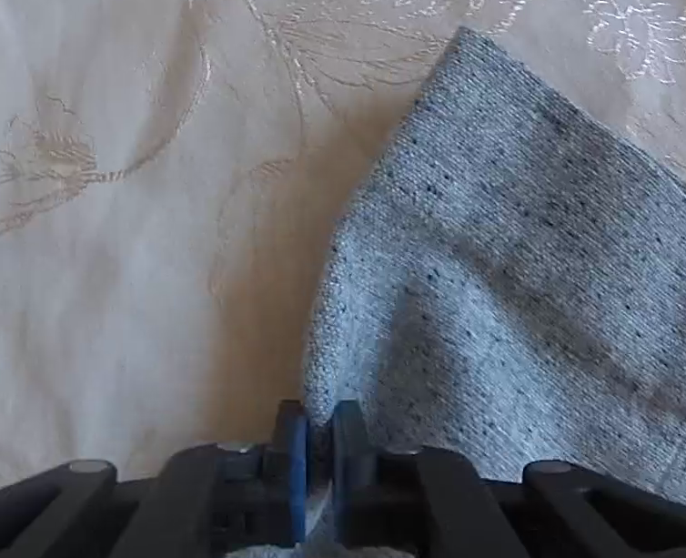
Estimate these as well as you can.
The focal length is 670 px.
Of the spot at pixel (163, 11) and the spot at pixel (79, 505), which sits deeper in the scene?

The spot at pixel (163, 11)

Of the spot at pixel (418, 35) and the spot at pixel (572, 108), which sits deeper in the scene?

The spot at pixel (418, 35)

Can you tell how far the spot at pixel (257, 275) is from the camera? In m, please.

0.180 metres

Distance of the spot at pixel (73, 168) from the lens? In m, please.

0.191 metres

Say whether the spot at pixel (266, 55) is located less than 0.3 metres from the camera that shot this. (Y/N)

Y

distance from the spot at pixel (266, 55) to the spot at pixel (257, 275)? In m, please.

0.065 metres

Checking: how far is the spot at pixel (79, 505) from the spot at pixel (73, 168)? In m, please.

0.139 metres

